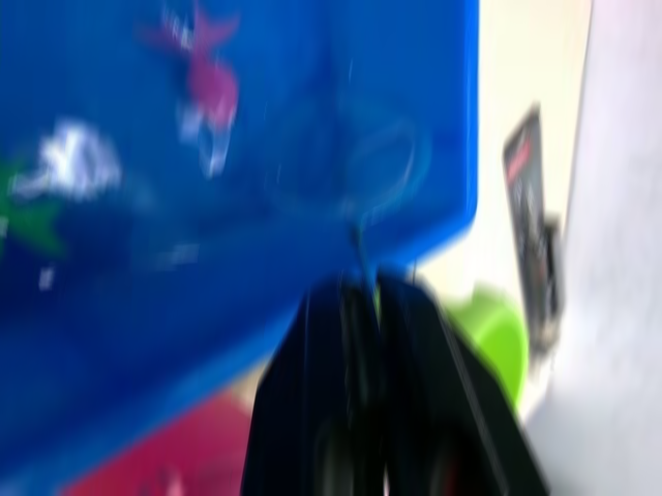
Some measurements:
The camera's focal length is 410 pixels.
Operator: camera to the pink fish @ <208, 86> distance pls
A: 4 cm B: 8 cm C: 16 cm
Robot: C
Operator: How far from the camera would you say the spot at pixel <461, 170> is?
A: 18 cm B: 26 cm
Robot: A
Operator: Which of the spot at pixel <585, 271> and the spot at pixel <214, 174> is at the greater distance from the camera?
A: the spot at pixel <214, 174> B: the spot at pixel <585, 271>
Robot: B
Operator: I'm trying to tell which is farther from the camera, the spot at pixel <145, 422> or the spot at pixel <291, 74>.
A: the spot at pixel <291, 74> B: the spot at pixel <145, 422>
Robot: A
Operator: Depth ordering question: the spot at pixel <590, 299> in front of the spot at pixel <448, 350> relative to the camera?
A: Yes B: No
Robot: B
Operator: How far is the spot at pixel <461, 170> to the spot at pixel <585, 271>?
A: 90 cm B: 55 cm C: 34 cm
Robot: B
